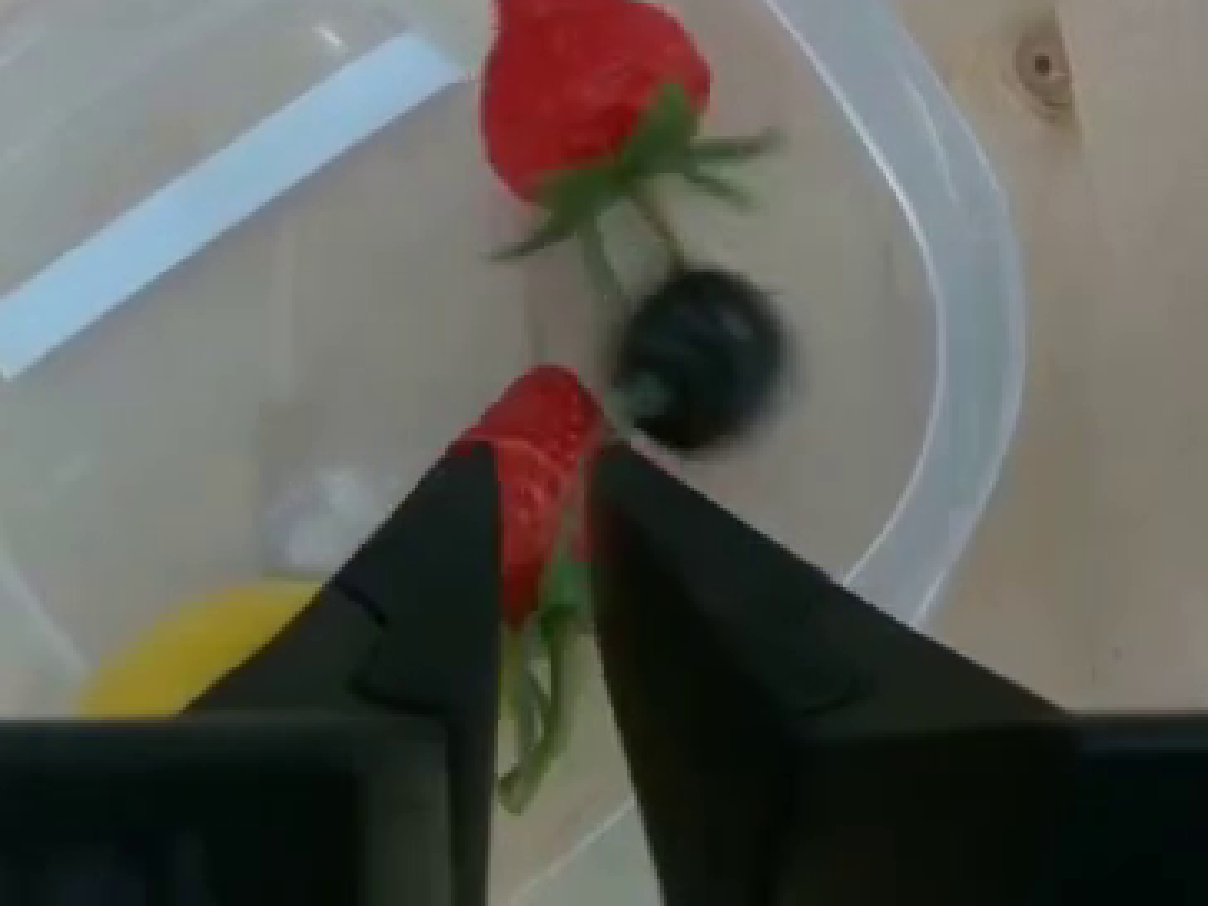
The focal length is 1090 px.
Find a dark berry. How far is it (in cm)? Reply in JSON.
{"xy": [705, 343], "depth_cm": 14.3}
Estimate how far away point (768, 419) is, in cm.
16.1
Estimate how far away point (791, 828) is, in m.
0.060
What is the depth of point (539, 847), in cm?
15.0
